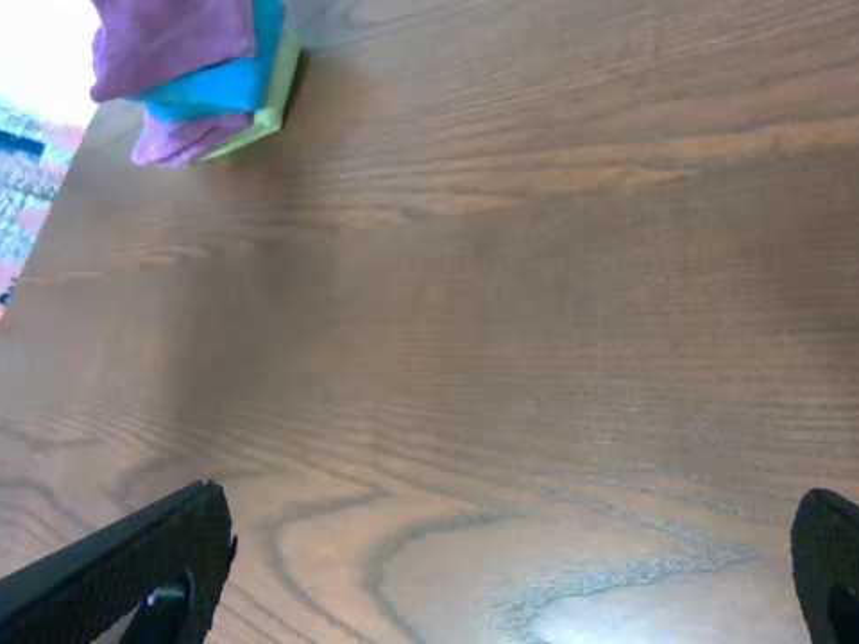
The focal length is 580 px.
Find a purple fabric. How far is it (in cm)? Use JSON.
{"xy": [163, 38], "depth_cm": 49.8}
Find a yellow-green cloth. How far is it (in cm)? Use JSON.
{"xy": [267, 117], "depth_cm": 53.9}
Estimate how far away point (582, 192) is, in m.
0.332
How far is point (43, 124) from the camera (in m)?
1.023
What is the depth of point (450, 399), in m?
0.332
